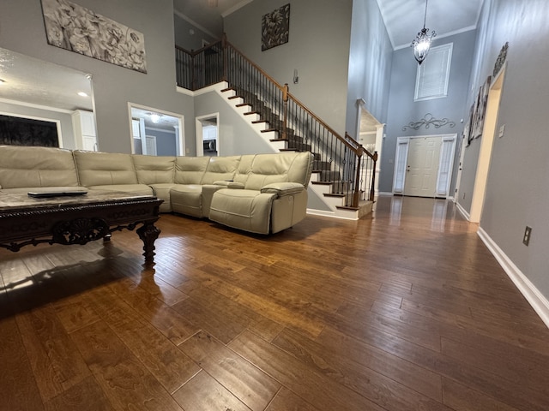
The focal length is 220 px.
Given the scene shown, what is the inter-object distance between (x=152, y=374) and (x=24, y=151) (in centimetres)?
341

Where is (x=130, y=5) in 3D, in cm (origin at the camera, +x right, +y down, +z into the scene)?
(-275, -384, 418)

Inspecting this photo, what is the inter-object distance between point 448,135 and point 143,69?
325 inches

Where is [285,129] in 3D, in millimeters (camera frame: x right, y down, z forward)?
(200, -1415, 4066)

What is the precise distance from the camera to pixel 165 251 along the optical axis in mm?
1957

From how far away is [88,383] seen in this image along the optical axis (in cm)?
75

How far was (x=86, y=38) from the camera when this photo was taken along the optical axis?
374cm

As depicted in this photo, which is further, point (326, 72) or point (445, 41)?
point (445, 41)

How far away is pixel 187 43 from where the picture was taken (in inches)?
243

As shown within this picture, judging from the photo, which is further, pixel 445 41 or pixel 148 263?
pixel 445 41

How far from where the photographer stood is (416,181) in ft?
23.9

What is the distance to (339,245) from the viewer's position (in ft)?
7.34

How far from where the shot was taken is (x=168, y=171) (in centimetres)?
405

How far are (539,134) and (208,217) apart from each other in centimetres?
325

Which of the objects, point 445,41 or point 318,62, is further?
point 445,41

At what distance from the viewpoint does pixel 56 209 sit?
48.2 inches

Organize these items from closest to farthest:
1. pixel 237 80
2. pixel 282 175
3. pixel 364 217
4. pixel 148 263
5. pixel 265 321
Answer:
1. pixel 265 321
2. pixel 148 263
3. pixel 282 175
4. pixel 364 217
5. pixel 237 80

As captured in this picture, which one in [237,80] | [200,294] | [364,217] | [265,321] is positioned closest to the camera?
[265,321]

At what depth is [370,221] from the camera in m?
3.38

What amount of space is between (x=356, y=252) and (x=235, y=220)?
1317 millimetres

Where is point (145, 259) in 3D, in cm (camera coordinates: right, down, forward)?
(-100, 42, 169)

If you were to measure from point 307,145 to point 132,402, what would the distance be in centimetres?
450

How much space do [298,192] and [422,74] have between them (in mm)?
7177
